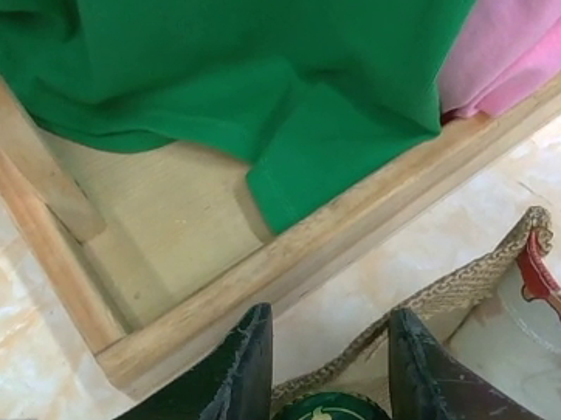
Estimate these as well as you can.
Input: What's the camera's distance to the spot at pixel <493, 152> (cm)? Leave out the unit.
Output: 33.2
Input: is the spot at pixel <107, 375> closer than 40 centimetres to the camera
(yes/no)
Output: Yes.
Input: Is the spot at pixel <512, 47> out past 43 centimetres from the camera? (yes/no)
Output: No.
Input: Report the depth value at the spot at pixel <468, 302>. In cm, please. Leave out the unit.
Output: 18.0
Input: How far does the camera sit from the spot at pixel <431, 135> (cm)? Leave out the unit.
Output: 29.6
